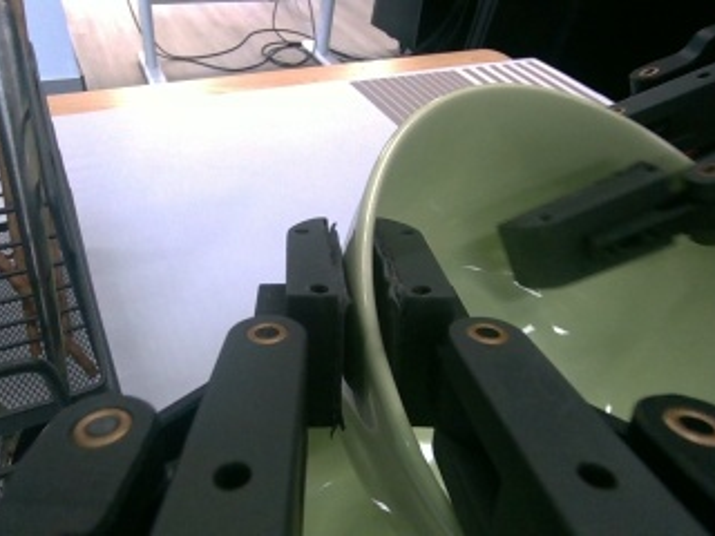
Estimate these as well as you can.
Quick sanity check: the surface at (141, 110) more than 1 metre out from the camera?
nope
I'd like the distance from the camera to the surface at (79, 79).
~1.572 metres
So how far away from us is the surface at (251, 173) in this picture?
~0.385 metres
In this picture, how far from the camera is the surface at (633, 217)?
~0.124 metres
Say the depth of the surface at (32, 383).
~0.226 metres
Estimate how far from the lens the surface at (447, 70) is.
~0.601 metres
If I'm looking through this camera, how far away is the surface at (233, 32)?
~2.237 metres
